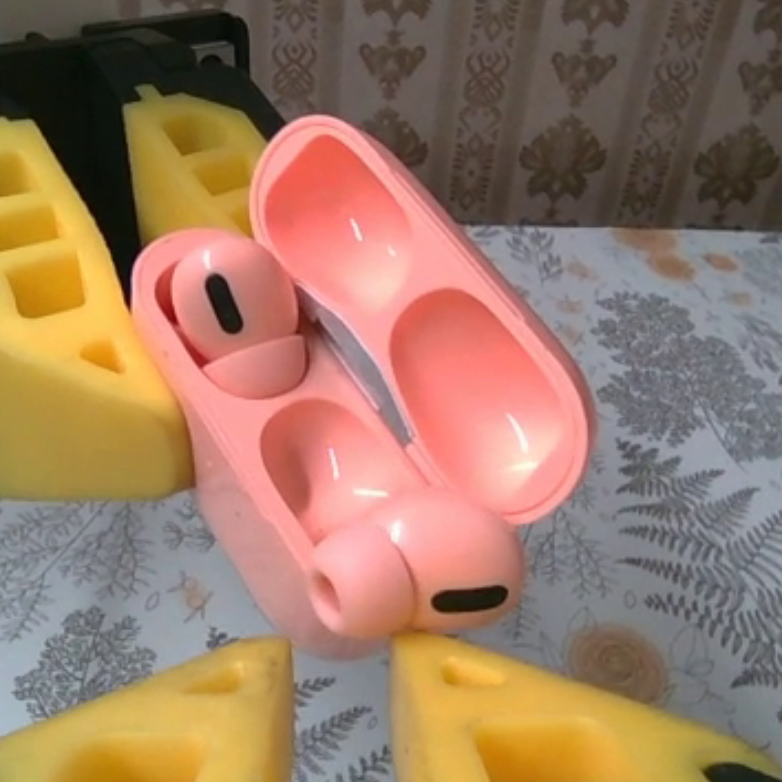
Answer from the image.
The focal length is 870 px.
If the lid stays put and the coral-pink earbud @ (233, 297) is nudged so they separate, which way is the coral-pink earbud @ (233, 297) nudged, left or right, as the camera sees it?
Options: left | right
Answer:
left
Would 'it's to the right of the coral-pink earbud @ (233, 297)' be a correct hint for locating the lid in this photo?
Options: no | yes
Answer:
yes
